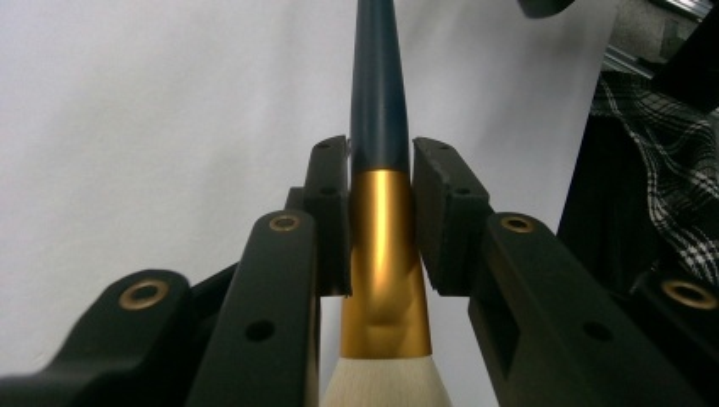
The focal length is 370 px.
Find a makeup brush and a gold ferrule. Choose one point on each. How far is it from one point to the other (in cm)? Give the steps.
Makeup brush: pixel (395, 363), depth ≈ 9.0 cm
Gold ferrule: pixel (385, 326), depth ≈ 9.3 cm
Difference in the image plane ≈ 0.8 cm
Depth difference = 9.3 − 9.0 = 0.3 cm
Total distance = √(difference in the image plane² + depth difference²) = √(0.8² + 0.3²) = 0.9 cm
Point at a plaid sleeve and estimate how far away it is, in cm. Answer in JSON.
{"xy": [670, 131], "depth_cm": 26.2}
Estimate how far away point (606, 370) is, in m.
0.048
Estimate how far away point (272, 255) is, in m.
0.069
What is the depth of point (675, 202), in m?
0.238
